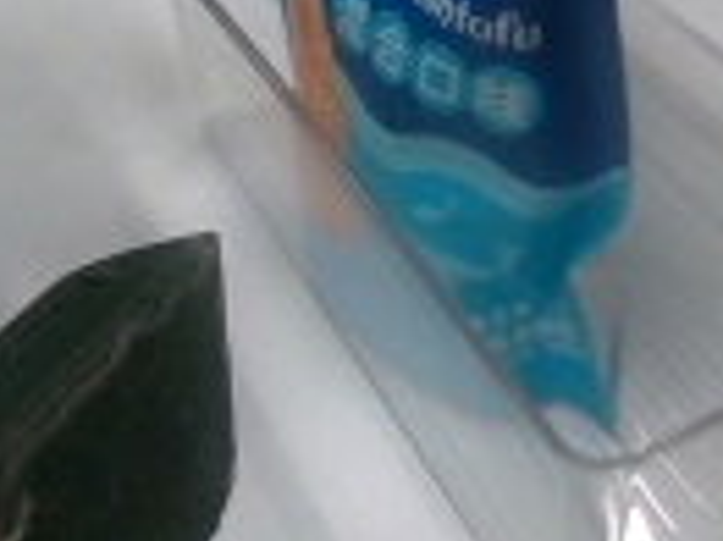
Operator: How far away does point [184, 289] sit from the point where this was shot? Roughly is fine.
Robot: 0.08 meters
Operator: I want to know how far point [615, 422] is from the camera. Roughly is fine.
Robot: 0.30 meters
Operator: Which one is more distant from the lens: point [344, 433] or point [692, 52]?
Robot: point [692, 52]
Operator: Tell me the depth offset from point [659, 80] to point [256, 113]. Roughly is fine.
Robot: -0.07 meters
